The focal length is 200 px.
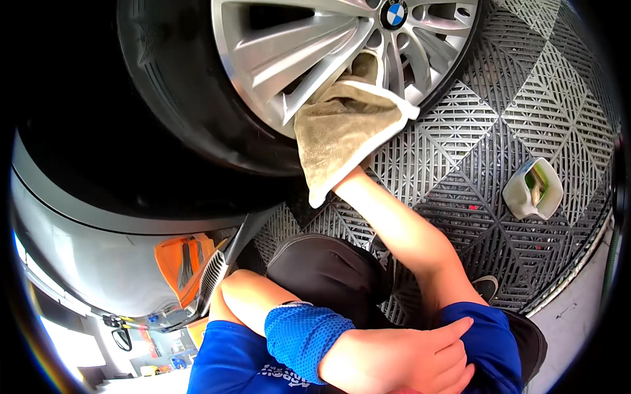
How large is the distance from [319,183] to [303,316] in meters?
0.184

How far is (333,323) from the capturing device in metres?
0.134

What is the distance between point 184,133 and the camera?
172 millimetres

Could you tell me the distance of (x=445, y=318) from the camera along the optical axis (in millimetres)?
156

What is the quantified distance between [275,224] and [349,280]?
28.89 inches

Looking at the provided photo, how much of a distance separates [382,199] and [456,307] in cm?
19.0

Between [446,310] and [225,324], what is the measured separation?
271 millimetres

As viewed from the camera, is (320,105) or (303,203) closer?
(320,105)

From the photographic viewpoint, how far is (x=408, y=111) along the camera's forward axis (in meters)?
0.252

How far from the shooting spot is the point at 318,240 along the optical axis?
27.4 centimetres

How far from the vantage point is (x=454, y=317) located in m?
0.152

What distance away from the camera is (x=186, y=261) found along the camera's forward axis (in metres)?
0.885

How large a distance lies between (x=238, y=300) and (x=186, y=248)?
102.2 centimetres

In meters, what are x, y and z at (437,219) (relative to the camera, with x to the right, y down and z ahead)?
(0.336, 0.100, 0.507)

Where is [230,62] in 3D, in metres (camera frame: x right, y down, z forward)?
(-0.083, -0.112, 0.146)

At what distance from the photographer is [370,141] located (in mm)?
249

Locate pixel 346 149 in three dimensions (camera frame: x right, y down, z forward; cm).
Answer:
(3.3, -4.5, 25.5)

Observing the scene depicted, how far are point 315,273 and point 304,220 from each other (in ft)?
1.962

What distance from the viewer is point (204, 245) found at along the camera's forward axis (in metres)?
0.896
